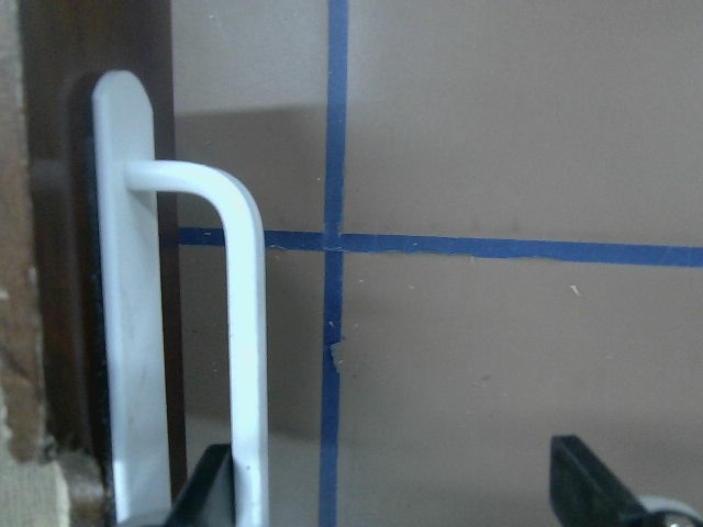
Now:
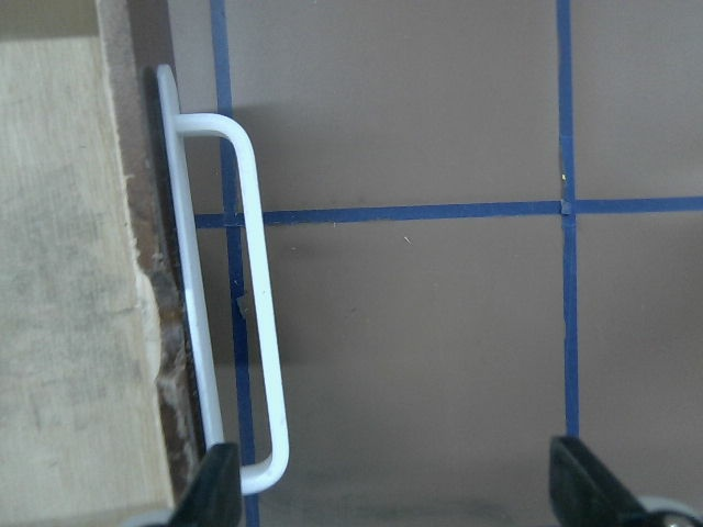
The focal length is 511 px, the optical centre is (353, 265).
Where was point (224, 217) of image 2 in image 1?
[324, 238]
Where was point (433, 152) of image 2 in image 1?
[629, 167]
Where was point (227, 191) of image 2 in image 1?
[330, 203]
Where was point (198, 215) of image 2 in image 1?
[289, 232]
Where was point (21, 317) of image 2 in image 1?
hidden
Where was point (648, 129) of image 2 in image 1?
out of view
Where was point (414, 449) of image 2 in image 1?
out of view
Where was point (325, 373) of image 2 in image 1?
[439, 455]
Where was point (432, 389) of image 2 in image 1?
hidden
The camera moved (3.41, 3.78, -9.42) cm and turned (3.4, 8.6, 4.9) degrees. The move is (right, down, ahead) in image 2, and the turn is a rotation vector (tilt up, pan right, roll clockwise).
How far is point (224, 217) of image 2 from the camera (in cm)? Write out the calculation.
In image 1: (324, 238)
Lens distortion: small
With the camera's turn undone = (324, 238) rotated by (-3.4, -8.6, -4.9) degrees = (245, 274)
Disparity in y = 274 − 217 = 57 px
Pixels from centre = 274 − 265 = 9 px
Depth = (focal length × move down − pixels from centre × move ahead) ÷ disparity = (511 × 3.78 − 9 × (-9.42)) ÷ 57 = (1931.58 − (-84.78)) ÷ 57 = 2016.36 ÷ 57 = 35.4 cm
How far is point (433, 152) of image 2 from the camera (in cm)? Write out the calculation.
In image 1: (629, 167)
Lens distortion: small
With the camera's turn undone = (629, 167) rotated by (-3.4, -8.6, -4.9) degrees = (527, 185)
Disparity in x = 527 − 433 = 94 px
Pixels from centre = 527 − 353 = 174 px
Depth = (focal length × move right − pixels from centre × move ahead) ÷ disparity = (511 × 3.41 − 174 × (-9.42)) ÷ 94 = (1742.51 − (-1639.08)) ÷ 94 = 3381.59 ÷ 94 = 36.0 cm
